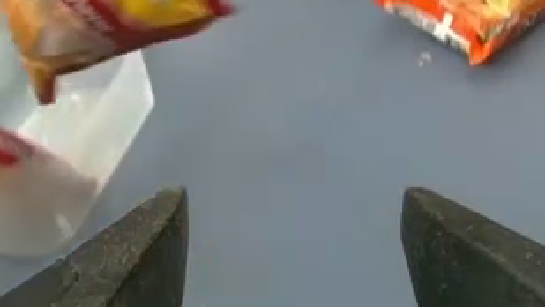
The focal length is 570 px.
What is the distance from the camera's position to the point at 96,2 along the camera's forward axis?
0.242 m

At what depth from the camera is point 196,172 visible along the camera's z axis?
0.412 m

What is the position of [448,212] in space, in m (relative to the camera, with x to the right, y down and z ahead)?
(0.028, 0.009, 0.094)

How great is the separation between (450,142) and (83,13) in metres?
0.246

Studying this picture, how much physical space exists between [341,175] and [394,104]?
0.251ft

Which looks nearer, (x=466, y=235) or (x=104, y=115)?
(x=466, y=235)

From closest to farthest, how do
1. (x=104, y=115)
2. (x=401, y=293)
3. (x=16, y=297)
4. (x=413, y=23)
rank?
1. (x=16, y=297)
2. (x=401, y=293)
3. (x=104, y=115)
4. (x=413, y=23)

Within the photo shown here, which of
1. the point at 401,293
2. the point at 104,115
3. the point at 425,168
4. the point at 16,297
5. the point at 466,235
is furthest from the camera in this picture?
the point at 104,115

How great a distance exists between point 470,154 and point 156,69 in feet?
0.964

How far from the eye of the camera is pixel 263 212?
37.0 cm

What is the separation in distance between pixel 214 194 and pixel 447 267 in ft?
1.017

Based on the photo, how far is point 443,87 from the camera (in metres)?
0.418

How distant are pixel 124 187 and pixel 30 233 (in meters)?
0.073

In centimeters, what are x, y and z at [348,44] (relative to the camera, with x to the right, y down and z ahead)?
(6.4, -9.3, 48.5)

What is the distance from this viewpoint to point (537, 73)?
40.6 centimetres

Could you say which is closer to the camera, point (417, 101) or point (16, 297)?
point (16, 297)

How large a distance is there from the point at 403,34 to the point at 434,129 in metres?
0.121

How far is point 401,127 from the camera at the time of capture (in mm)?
399

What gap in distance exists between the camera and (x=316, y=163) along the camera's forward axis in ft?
1.284

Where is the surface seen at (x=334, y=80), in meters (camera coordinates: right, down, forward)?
(0.048, -0.059, 0.454)

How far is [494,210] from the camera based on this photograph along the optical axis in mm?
333

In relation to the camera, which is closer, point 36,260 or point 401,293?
point 401,293

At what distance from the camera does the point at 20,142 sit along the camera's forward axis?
0.334m
